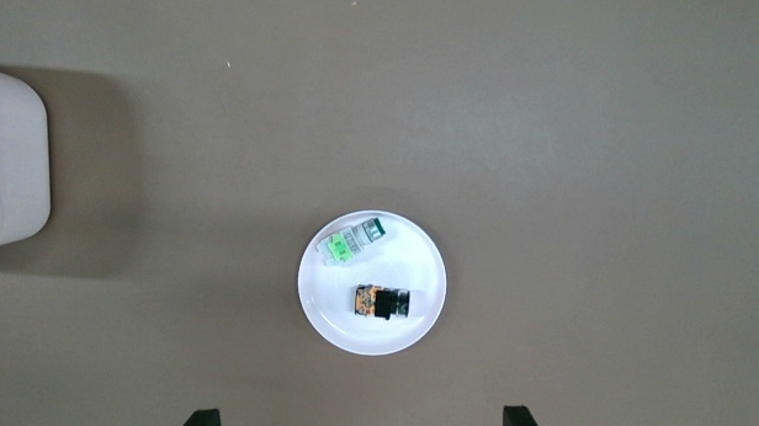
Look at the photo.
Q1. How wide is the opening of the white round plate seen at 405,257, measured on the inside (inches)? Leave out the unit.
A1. 6.7

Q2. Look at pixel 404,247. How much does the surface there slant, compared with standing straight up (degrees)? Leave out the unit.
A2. 78

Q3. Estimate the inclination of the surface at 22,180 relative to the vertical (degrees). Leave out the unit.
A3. 11

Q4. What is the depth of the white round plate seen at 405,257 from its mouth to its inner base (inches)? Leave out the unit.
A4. 0.5

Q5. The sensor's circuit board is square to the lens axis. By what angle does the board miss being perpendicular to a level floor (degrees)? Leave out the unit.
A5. 84

